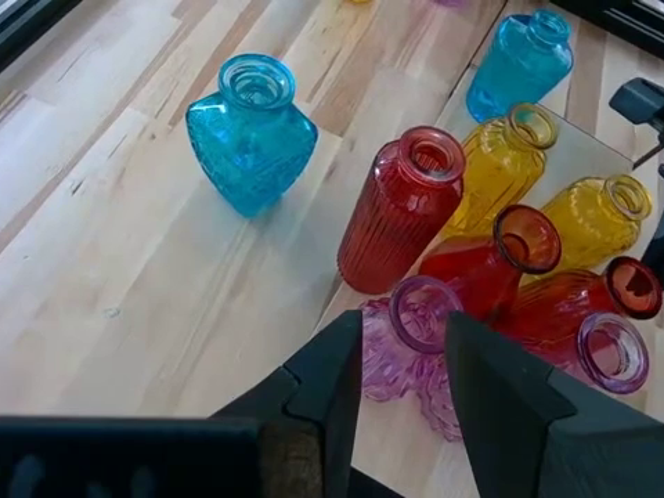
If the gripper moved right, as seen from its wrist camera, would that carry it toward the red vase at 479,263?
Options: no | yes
yes
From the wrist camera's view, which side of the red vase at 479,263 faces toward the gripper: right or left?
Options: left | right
left
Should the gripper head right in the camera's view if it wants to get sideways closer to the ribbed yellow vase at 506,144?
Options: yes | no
yes
